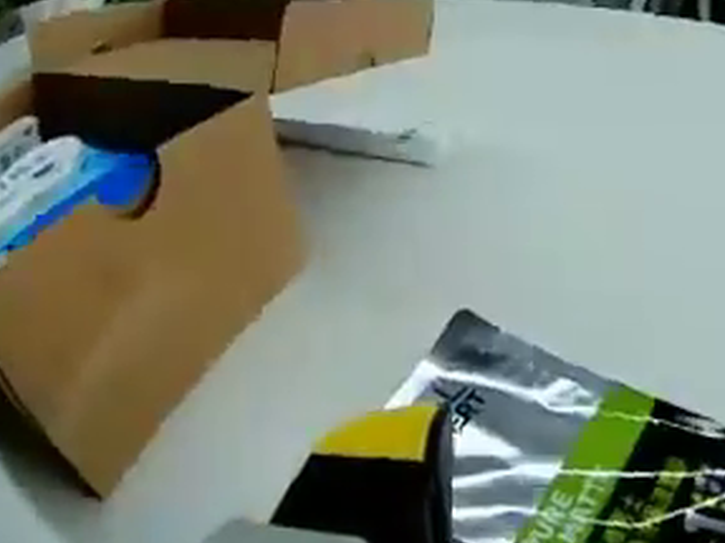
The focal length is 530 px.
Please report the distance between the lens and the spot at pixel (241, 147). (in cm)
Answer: 21.6 centimeters
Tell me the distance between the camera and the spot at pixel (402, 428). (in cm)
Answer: 10.5 centimeters
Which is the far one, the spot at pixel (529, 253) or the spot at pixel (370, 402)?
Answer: the spot at pixel (529, 253)
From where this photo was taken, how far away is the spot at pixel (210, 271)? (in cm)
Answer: 21.7 centimeters
